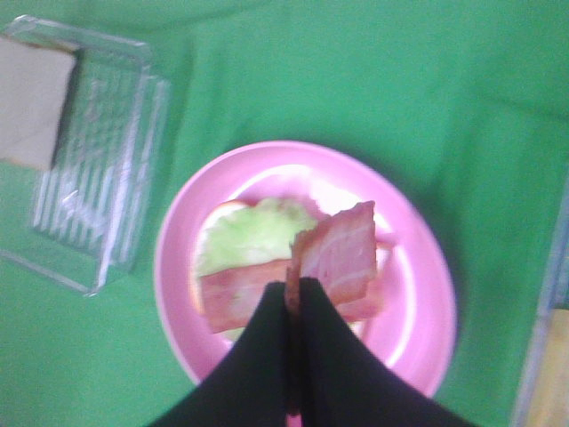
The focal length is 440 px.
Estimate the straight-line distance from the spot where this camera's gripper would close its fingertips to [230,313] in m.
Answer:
0.201

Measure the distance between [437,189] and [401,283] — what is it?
6.7 centimetres

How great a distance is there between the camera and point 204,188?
330 millimetres

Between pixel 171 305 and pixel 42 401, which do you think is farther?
pixel 42 401

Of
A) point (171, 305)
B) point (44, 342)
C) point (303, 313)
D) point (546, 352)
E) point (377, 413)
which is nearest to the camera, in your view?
point (377, 413)

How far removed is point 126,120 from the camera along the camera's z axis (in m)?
0.372

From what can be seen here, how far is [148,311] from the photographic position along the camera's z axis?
14.69 inches

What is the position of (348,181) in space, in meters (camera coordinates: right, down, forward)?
(0.044, -0.011, 0.302)

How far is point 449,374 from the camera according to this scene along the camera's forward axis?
0.977 feet

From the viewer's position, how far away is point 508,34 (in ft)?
0.926

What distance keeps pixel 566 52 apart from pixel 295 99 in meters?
0.173

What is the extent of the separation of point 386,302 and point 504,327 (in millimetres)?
74

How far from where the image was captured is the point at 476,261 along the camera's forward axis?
290 mm

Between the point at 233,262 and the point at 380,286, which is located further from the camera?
the point at 233,262

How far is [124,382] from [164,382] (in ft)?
0.132

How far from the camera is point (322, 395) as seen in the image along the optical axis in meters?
0.069

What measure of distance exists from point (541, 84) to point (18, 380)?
0.501 meters

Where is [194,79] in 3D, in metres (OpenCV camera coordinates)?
(-0.071, -0.093, 0.351)

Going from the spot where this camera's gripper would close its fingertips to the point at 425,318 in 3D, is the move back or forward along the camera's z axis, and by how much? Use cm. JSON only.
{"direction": "forward", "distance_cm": 16.6}

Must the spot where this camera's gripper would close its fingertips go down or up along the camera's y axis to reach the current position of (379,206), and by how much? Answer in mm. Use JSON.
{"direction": "up", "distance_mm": 25}

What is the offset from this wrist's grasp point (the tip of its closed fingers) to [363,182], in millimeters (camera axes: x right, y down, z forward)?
(52, -41, 173)

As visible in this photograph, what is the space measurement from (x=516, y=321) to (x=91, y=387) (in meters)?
0.349

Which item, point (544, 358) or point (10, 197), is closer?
point (544, 358)

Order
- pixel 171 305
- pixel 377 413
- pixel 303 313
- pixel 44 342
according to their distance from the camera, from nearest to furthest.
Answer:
pixel 377 413, pixel 303 313, pixel 171 305, pixel 44 342

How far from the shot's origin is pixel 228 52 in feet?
1.119

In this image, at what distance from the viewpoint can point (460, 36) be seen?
11.41 inches

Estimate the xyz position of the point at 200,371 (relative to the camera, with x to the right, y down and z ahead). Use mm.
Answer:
(-62, 128, 329)
